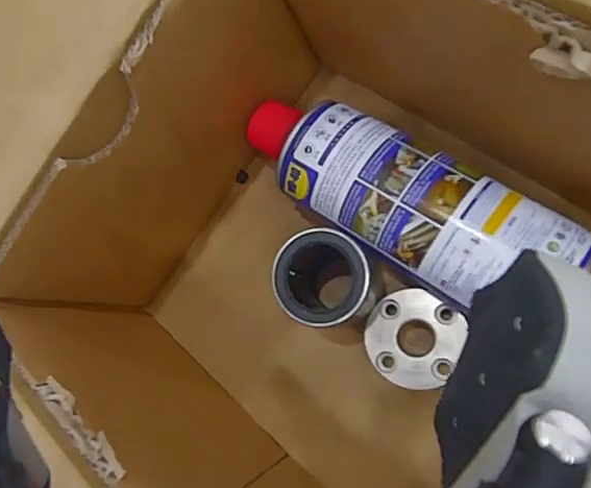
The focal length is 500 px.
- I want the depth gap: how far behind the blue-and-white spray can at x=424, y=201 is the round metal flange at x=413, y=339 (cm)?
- ~4.5 cm
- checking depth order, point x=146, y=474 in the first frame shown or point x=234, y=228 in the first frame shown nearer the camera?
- point x=146, y=474 in the first frame shown
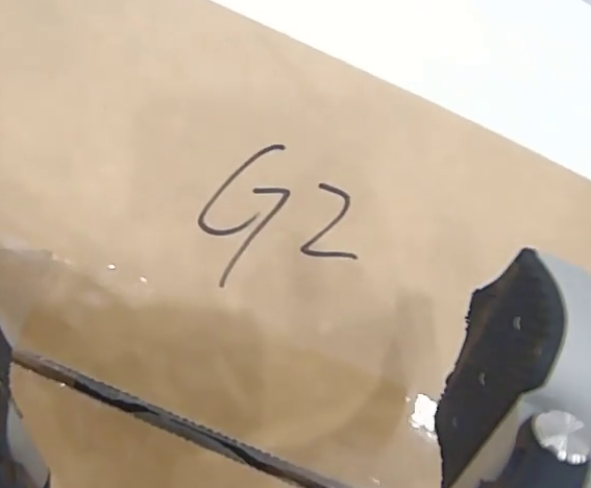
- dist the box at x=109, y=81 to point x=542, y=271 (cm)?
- ~12.4 cm
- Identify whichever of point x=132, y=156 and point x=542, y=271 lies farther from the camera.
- point x=132, y=156
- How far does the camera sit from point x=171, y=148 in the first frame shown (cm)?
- ~27.3 cm
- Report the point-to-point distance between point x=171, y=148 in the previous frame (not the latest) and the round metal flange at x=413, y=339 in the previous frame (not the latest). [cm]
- ~17.7 cm
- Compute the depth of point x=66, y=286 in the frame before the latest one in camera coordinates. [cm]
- ~27.3 cm
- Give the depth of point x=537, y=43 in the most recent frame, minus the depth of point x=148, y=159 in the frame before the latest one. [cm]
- 10.2 cm
